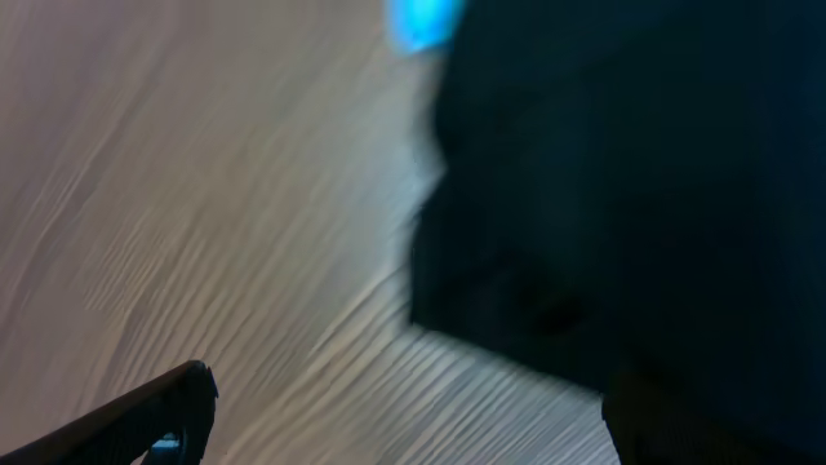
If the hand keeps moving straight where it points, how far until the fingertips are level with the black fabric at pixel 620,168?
9.3 cm
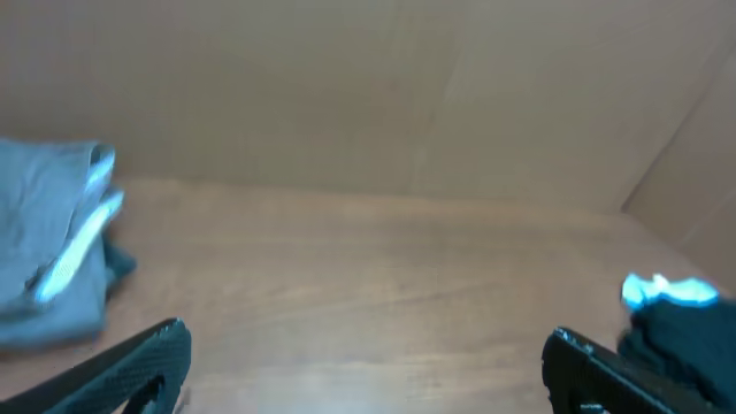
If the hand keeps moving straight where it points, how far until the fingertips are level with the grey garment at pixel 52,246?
26.2 cm
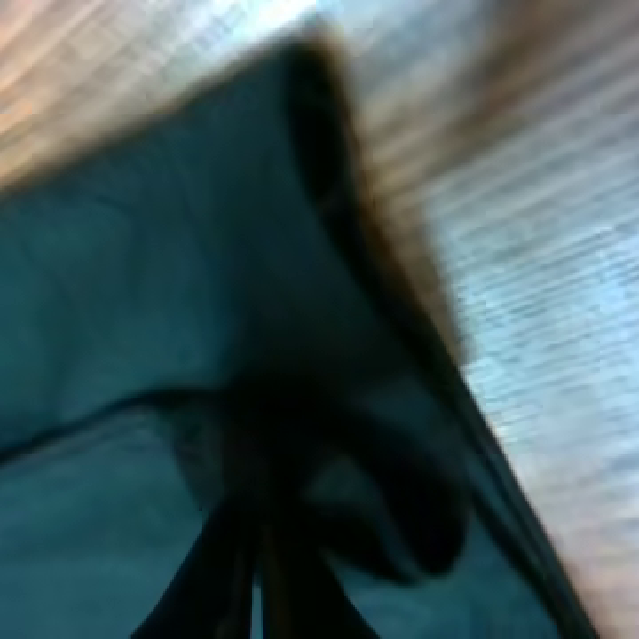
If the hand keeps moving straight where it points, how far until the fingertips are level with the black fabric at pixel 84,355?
4.8 cm
